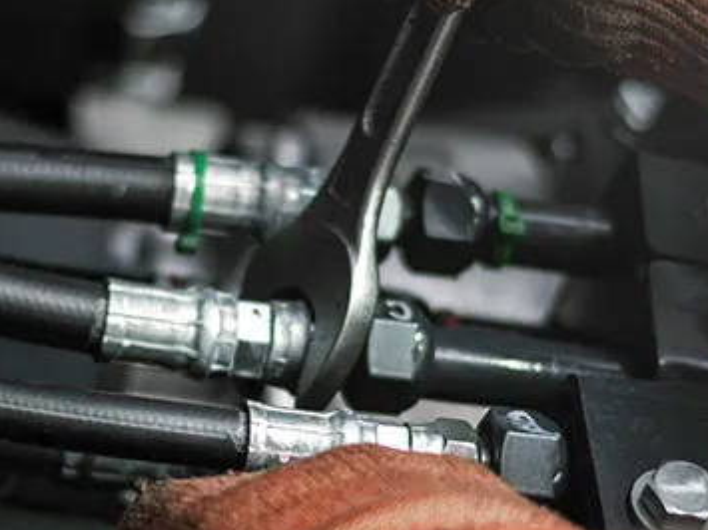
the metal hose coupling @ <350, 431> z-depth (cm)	61.4
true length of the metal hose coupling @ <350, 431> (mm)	66
